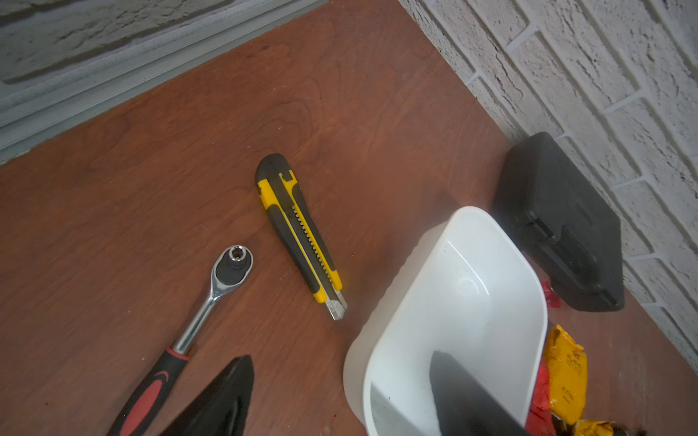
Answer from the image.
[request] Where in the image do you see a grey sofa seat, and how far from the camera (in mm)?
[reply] No grey sofa seat in view
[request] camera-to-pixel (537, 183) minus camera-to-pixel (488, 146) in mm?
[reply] -87 mm
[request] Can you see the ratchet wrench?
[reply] Yes
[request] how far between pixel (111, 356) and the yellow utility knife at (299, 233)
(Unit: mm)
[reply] 159 mm
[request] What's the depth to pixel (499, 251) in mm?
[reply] 303 mm
